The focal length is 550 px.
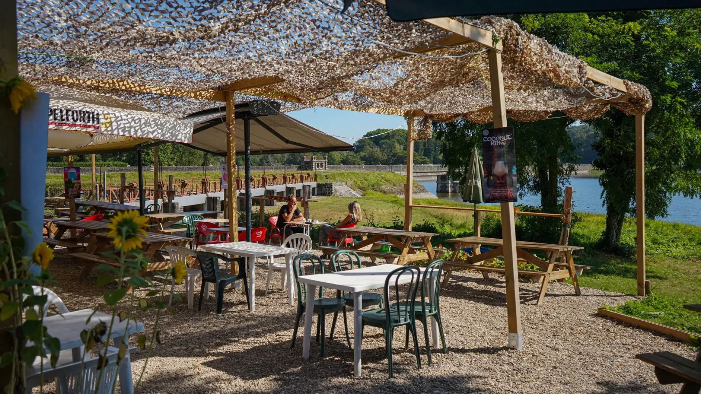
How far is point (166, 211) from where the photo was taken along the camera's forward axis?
59.3 ft

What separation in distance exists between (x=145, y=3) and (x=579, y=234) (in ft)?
42.6

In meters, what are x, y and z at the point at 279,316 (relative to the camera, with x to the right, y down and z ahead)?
(-0.72, 1.22, 5.59)

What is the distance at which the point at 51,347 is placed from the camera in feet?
4.25

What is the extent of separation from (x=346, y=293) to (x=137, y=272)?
4.29m

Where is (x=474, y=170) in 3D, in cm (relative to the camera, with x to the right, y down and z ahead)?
(175, -37, 776)

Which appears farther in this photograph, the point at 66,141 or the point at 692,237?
the point at 692,237

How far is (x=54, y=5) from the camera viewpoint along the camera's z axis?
3516mm

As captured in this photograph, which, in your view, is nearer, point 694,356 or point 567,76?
point 694,356

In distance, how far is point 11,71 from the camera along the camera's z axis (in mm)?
1420

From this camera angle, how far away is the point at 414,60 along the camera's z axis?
546 centimetres

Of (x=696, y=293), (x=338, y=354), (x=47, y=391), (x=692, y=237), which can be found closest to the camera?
(x=47, y=391)

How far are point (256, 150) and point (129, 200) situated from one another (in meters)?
13.1

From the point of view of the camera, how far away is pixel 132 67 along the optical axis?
5547 millimetres

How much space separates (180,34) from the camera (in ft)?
13.2

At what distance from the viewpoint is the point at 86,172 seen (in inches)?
1716

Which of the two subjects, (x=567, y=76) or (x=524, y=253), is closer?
(x=567, y=76)

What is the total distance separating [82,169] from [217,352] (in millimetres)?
44913

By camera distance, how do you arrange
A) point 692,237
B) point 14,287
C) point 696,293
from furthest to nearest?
1. point 692,237
2. point 696,293
3. point 14,287

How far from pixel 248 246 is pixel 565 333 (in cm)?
359

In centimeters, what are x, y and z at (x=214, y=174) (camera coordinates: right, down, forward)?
(-1088, -182, 4388)

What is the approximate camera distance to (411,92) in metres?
6.55

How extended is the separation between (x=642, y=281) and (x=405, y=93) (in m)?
3.94
